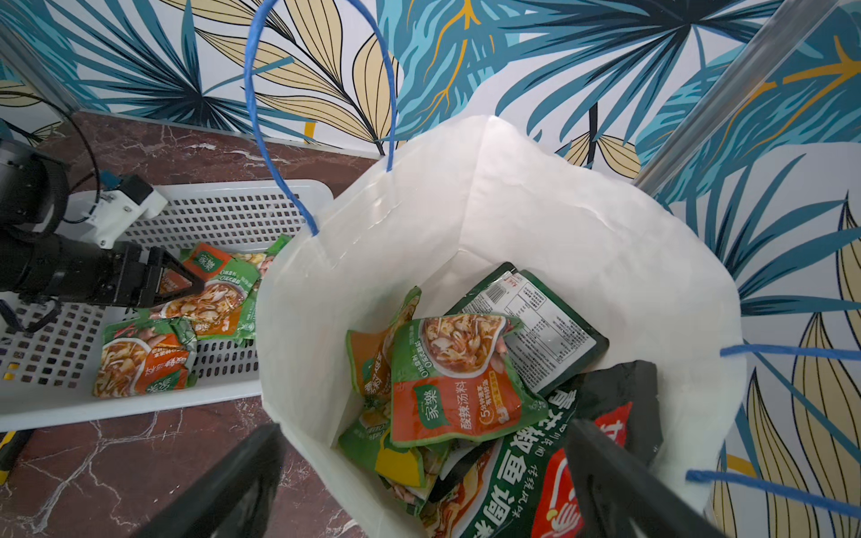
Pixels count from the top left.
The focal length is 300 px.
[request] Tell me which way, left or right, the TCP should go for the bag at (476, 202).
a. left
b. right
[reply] b. right
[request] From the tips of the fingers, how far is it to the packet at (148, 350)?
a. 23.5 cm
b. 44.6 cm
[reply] b. 44.6 cm
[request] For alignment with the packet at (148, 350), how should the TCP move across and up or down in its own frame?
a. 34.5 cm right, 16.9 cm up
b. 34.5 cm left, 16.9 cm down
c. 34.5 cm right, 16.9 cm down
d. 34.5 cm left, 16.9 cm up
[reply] b. 34.5 cm left, 16.9 cm down
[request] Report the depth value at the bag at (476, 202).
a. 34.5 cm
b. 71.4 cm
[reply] a. 34.5 cm
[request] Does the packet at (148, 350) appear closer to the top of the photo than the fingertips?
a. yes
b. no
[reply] a. yes
